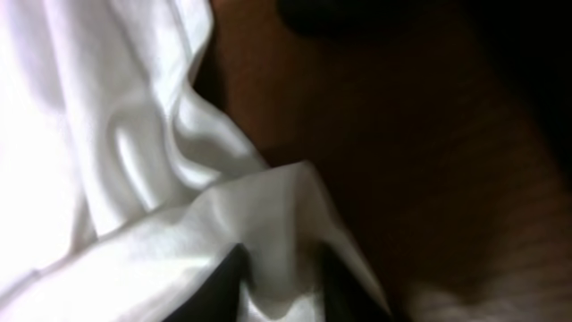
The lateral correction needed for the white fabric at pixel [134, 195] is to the left.
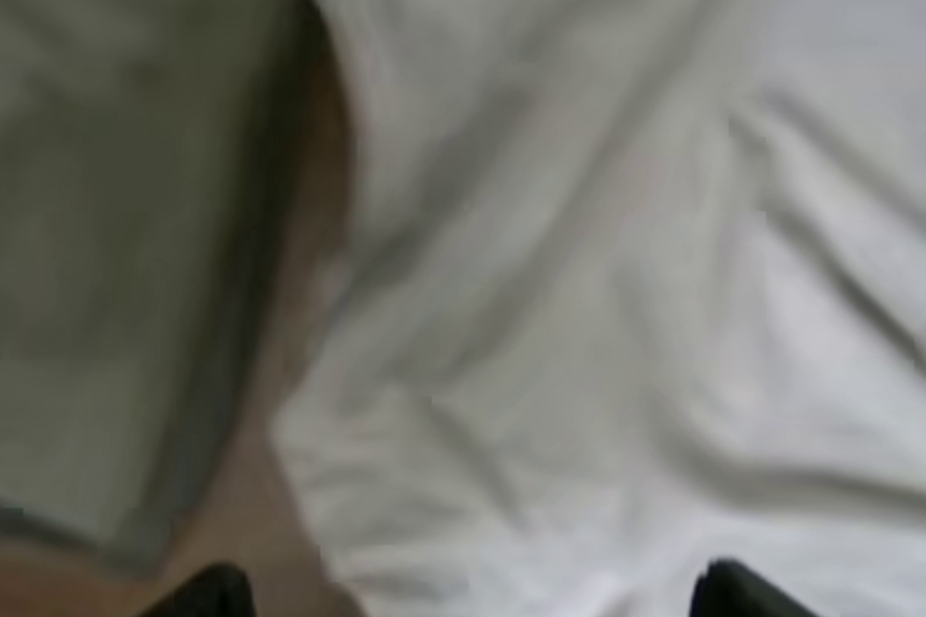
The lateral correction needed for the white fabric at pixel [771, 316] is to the right.
